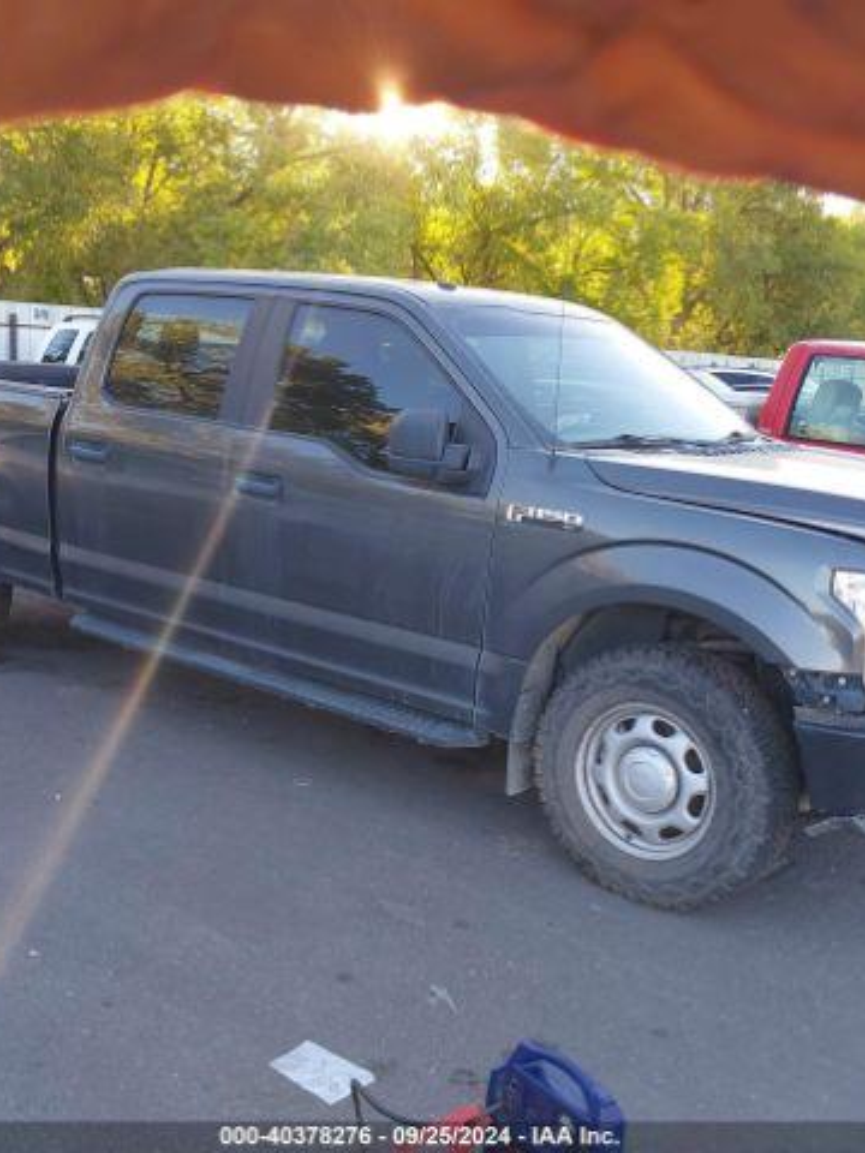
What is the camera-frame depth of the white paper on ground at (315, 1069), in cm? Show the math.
Edges: (269, 1064), (375, 1078)
Actual size across the line of sight ≈ 25.9 cm
Size in pixels = √((375 - 269)² + (1078 - 1064)²) = 107 px
Focal length ≈ 1260 px
Depth = focal length · actual size / size in pixels = 1260 · 25.9 / 107 = 305.0 cm
